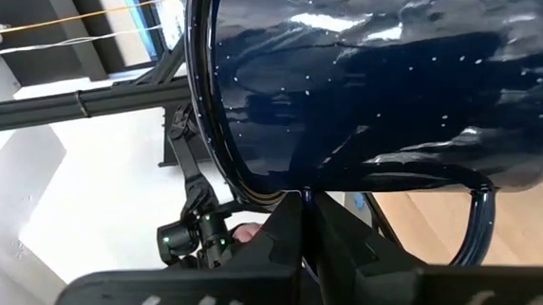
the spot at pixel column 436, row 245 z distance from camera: 20.5 cm.
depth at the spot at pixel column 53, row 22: 243.1 cm.
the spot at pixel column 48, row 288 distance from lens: 237.0 cm.
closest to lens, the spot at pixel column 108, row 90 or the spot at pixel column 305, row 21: The spot at pixel column 305, row 21.
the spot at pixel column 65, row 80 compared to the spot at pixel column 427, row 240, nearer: The spot at pixel column 427, row 240.
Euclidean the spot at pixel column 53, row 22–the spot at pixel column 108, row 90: 261.9 cm.
